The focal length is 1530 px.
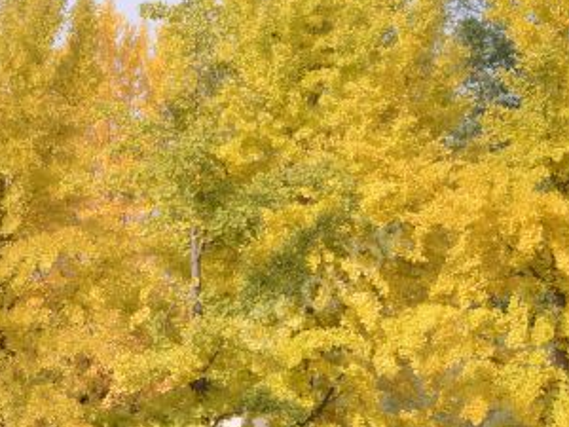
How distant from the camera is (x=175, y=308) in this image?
21.1 m

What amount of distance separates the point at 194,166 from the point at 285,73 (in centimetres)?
424

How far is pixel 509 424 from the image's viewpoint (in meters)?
23.2

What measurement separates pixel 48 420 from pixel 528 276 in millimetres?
7683

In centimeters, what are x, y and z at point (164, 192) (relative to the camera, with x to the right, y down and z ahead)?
(-155, -27, 1970)

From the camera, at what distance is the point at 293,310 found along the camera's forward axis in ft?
69.9

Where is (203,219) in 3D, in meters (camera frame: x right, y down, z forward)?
(-1.03, 0.07, 19.71)

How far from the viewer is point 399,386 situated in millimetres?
24532

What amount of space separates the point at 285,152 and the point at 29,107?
14.8 ft

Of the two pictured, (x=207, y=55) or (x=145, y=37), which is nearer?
(x=207, y=55)

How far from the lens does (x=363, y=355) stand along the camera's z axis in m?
22.3

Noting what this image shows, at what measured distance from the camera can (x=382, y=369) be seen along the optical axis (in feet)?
72.4

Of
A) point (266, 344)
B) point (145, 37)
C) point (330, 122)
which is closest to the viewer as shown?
point (266, 344)

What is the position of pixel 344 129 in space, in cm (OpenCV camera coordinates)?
(90, -127, 2368)

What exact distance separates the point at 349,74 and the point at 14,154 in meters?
5.47

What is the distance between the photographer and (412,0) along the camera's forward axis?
25.5m

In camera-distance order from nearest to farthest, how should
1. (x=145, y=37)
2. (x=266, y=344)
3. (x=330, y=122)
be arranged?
(x=266, y=344) → (x=330, y=122) → (x=145, y=37)

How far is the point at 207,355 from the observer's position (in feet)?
64.2

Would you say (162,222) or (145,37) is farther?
(145,37)

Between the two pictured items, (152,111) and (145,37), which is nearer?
(152,111)

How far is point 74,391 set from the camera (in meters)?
25.2

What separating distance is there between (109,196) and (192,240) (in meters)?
6.82

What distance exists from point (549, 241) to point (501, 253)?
814 millimetres
